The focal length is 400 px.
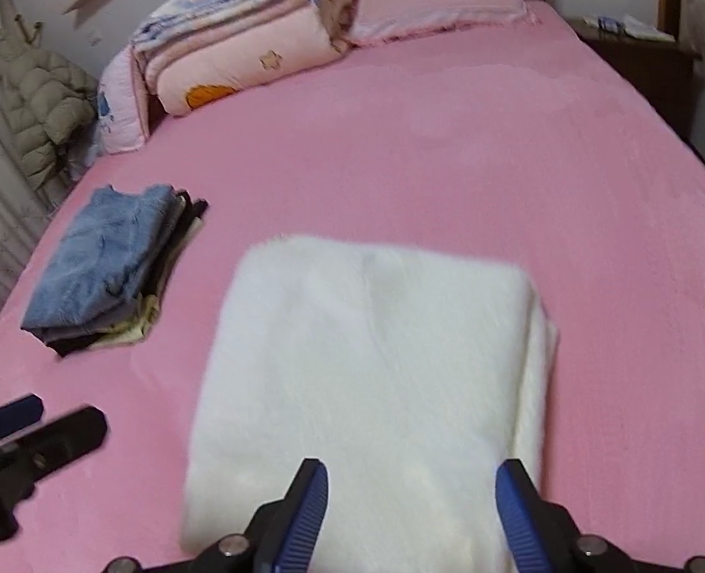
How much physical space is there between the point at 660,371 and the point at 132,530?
53.2cm

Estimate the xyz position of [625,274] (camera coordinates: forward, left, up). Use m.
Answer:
(0.324, -0.262, 0.023)

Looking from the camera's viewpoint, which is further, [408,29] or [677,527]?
[408,29]

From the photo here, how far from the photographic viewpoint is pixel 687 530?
161mm

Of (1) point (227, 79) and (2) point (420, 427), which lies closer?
(2) point (420, 427)

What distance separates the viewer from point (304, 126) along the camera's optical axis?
2.530 feet

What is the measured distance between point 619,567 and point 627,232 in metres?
0.41

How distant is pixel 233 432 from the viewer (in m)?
0.27

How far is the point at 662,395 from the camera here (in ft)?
0.77

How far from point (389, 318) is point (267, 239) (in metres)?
0.28

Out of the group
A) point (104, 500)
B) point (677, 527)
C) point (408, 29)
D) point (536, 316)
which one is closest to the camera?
point (677, 527)

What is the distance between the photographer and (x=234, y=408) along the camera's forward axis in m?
0.28

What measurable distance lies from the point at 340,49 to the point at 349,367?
1145 mm

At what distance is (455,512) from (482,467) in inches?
1.34

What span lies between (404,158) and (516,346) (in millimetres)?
385

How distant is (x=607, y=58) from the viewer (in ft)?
3.36

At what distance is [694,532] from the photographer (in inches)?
6.19

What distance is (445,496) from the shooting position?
215mm

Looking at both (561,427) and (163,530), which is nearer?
(561,427)

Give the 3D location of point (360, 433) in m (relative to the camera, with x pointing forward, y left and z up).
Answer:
(0.250, -0.004, -0.096)

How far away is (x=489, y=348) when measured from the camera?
0.26 metres

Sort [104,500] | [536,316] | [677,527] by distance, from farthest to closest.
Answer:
[104,500] > [536,316] > [677,527]

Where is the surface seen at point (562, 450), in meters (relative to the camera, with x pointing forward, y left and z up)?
(0.236, -0.148, -0.113)
